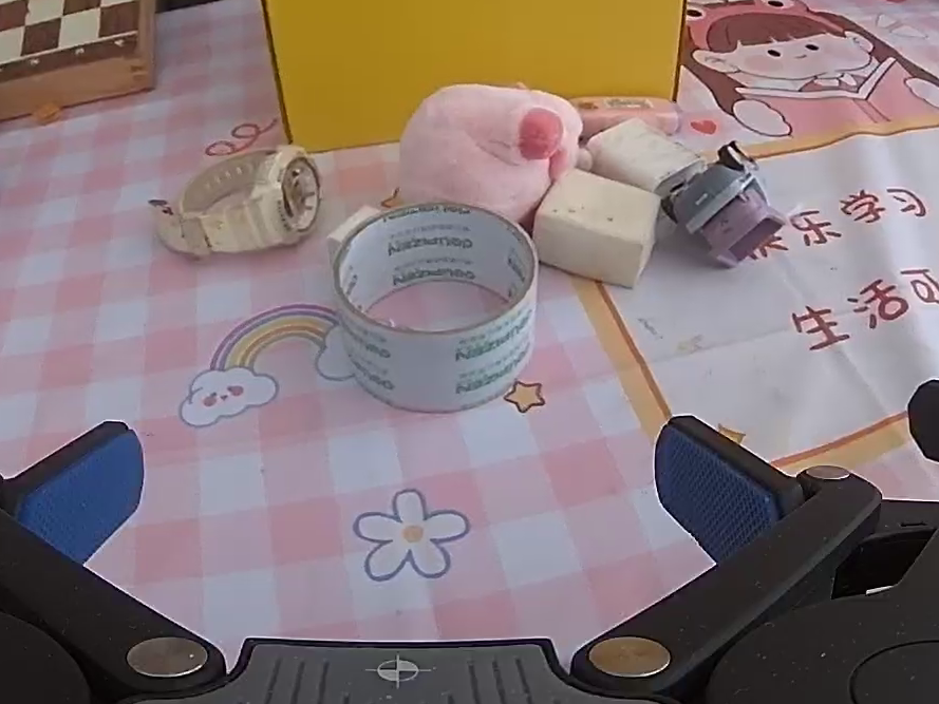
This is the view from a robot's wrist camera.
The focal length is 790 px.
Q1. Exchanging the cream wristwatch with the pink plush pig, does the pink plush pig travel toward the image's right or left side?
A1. left

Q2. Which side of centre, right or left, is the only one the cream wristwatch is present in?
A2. left

